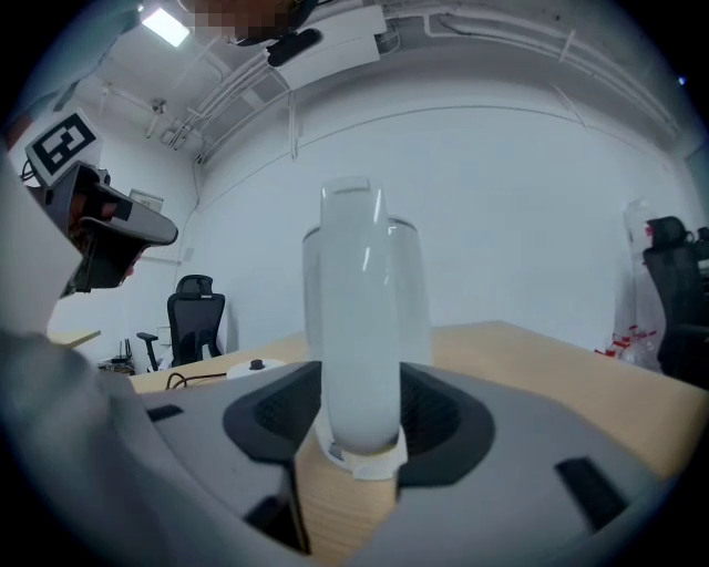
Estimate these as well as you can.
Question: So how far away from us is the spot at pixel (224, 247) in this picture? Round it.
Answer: 119 cm

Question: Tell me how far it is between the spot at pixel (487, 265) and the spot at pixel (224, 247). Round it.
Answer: 180 cm

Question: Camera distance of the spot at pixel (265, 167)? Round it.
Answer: 110 cm

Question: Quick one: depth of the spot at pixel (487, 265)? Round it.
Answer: 62 cm

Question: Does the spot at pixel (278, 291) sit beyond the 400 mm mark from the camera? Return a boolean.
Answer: true

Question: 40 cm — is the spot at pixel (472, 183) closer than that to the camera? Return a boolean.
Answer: false

